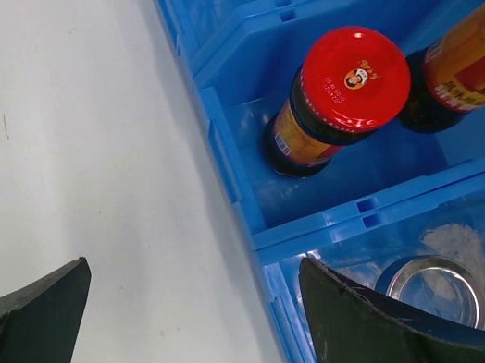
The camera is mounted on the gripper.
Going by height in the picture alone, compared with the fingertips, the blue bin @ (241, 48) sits higher.
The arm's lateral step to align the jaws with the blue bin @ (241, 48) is 3 cm right.
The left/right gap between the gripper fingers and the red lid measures 10 cm right.
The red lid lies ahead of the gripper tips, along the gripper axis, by 13 cm.
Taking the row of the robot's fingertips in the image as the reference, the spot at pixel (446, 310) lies below it.
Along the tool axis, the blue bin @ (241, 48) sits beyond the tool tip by 18 cm.
